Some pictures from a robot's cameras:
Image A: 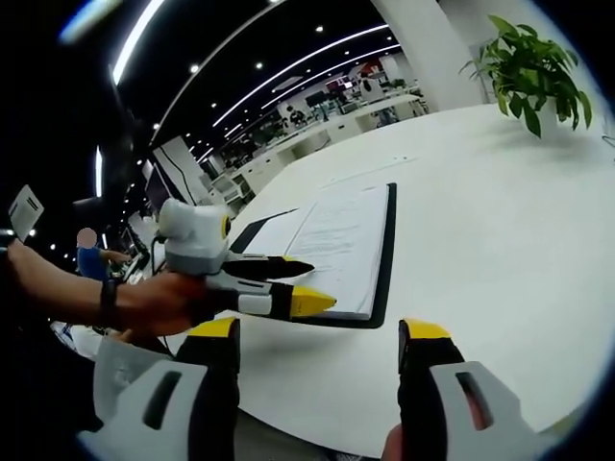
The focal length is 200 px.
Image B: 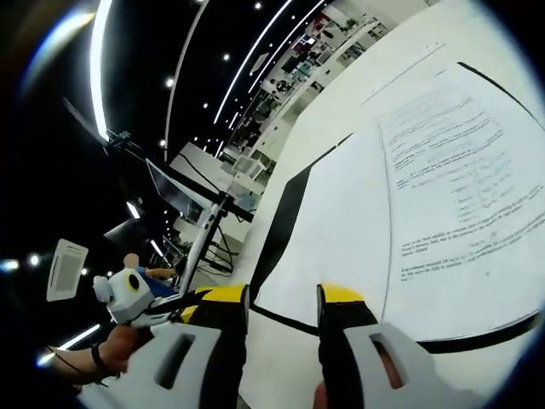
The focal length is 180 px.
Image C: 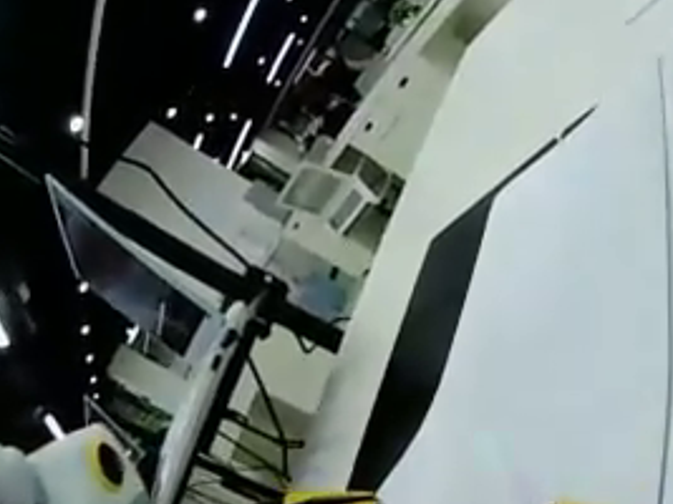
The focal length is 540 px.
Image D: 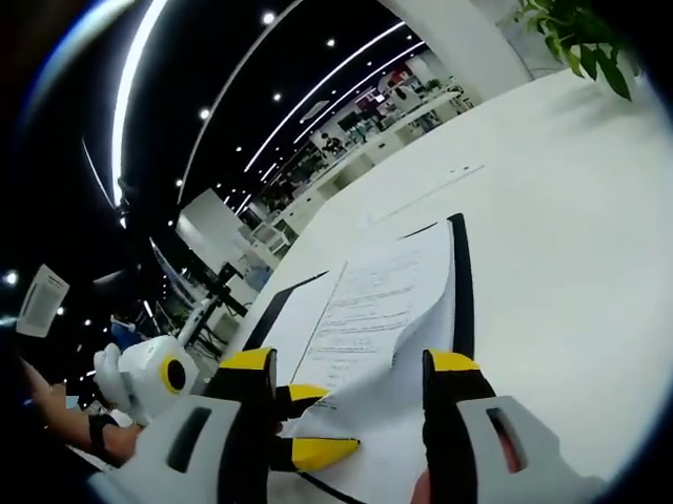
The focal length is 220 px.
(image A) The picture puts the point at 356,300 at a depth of 22.4 centimeters.
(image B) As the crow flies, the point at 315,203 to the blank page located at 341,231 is 9.8 centimeters.
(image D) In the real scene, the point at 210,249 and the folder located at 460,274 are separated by 465.5 centimeters, point to point.
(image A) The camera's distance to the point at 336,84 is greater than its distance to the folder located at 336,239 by 371.2 centimeters.
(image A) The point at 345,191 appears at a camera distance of 50.0 centimeters.
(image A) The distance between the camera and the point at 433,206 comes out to 29.2 centimeters.
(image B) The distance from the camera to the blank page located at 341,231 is 19.3 centimeters.
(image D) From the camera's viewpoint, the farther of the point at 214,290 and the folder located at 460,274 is the point at 214,290.
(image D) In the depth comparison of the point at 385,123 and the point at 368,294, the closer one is the point at 368,294.
